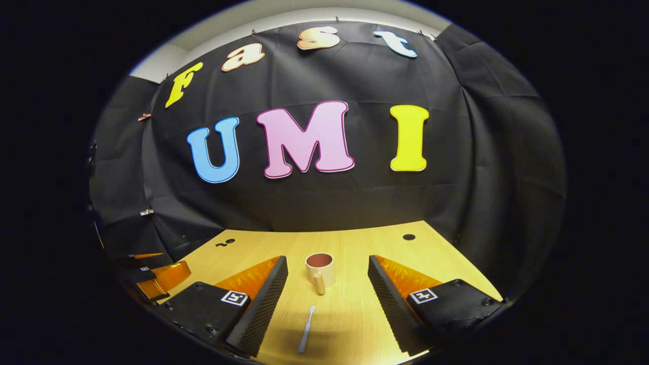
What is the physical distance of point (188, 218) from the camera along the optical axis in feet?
2.263

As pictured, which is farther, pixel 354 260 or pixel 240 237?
pixel 240 237

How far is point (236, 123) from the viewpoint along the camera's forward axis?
0.547 m

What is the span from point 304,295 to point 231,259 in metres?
0.370

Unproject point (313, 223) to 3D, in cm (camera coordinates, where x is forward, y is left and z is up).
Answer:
(71.8, 5.0, -18.8)

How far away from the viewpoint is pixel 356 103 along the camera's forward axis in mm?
532

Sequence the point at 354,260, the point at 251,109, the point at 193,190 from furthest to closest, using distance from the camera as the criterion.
the point at 193,190 > the point at 251,109 > the point at 354,260

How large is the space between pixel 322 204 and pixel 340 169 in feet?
0.599

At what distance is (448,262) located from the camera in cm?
33.9

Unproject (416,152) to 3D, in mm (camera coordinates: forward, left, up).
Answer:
(570, -372, 159)

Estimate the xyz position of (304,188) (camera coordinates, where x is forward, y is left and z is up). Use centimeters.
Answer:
(64.9, 8.1, -0.8)

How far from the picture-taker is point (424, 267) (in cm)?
35.6

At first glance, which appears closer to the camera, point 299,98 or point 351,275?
point 351,275

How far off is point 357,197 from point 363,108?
407mm

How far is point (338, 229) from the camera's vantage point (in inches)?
28.38

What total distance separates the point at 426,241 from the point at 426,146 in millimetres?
430

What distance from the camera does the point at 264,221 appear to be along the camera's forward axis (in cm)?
74.8

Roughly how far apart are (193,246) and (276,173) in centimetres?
79.2

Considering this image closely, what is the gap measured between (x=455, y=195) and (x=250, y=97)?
1.058 metres

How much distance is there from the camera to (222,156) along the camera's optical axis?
593 millimetres

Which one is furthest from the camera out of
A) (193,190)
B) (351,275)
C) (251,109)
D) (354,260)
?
(193,190)

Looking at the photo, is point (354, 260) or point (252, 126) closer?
point (354, 260)

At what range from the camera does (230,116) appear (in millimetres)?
541
